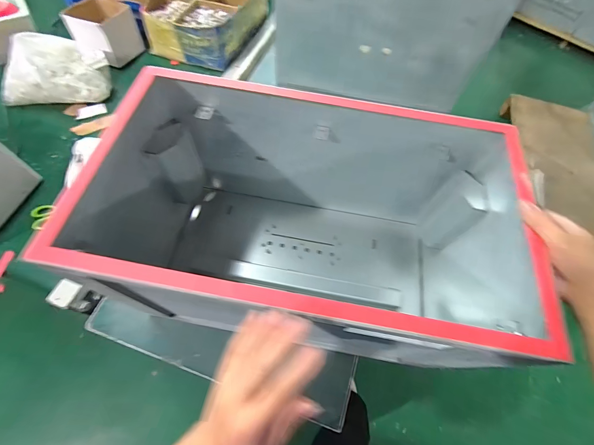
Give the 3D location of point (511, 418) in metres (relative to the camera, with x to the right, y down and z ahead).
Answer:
(0.816, 0.747, 1.100)

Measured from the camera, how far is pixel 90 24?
78.1cm

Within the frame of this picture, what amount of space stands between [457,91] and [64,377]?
1796 mm

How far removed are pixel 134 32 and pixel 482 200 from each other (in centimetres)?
106.3

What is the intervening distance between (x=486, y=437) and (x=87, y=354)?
1.630 metres

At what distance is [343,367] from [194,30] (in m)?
0.906

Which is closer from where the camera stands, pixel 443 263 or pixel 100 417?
pixel 443 263

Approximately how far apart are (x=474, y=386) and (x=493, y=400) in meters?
0.083

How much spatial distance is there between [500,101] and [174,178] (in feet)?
7.045

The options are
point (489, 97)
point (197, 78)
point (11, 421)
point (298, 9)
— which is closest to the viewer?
point (197, 78)

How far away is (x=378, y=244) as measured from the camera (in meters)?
0.650

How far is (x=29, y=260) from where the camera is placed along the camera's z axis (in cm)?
27.8

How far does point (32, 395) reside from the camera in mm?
1203

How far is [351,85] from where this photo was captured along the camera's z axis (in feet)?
2.902

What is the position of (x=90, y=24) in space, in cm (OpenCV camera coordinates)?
(-55.9, -53.6, 78.0)

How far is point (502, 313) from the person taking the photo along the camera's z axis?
14.55 inches

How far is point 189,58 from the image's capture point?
902 millimetres

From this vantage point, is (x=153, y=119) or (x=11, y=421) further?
(x=11, y=421)

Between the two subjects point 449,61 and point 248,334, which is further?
point 449,61

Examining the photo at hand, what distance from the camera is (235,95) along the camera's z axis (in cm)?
45.7

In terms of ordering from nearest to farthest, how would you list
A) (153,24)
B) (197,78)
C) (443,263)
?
(197,78)
(443,263)
(153,24)

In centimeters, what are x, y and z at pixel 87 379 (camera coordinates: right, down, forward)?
(-87.7, 65.7, 120.7)

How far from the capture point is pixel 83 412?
1196 mm
